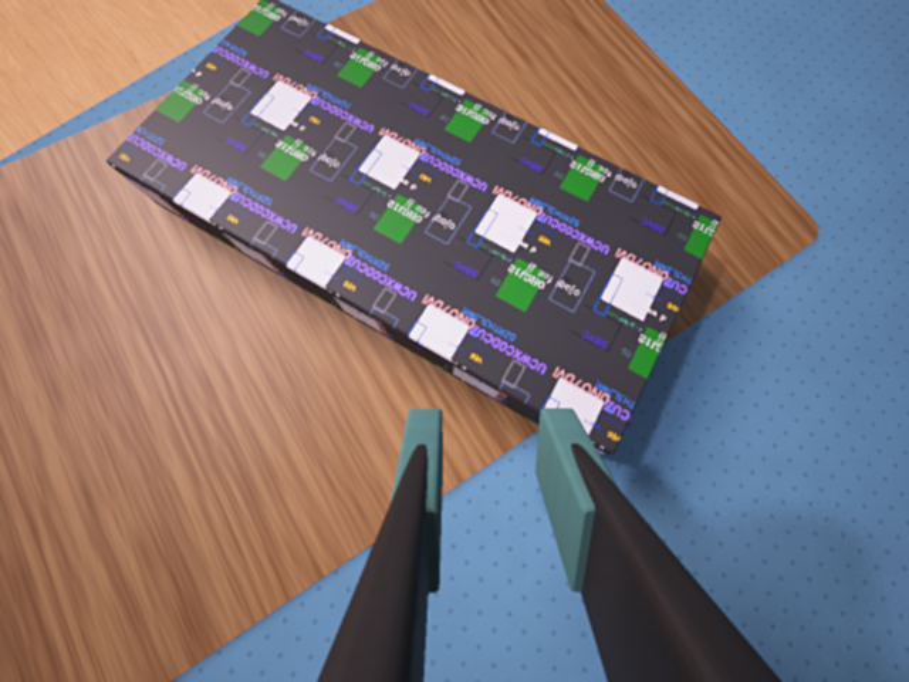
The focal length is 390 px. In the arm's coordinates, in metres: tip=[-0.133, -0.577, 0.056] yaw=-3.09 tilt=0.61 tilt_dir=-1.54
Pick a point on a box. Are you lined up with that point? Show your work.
Box: pixel (426, 215)
Spot straight below the gripper: (471, 441)
Gap right in the image ≈ -0.019 m
Gap up in the image ≈ 0.093 m
Image right, in the arm's axes = (cos(yaw), sin(yaw)) = (cos(-3.09), sin(-3.09)) = (-0.999, -0.052)
Image up, in the arm's axes = (-sin(yaw), cos(yaw)) = (0.052, -0.999)
Move = gap right × image right + gap up × image up = -0.019 × (-0.999, -0.052) + 0.093 × (0.052, -0.999) = (0.024, -0.092) m
Goal = tip + move = (-0.133, -0.577) + (0.024, -0.092) = (-0.109, -0.669) m
Distance to move = √(0.024² + (-0.092)²) = 0.095 m
Lined up (within 0.02 m)? 0.095 ≥ 0.02, so no
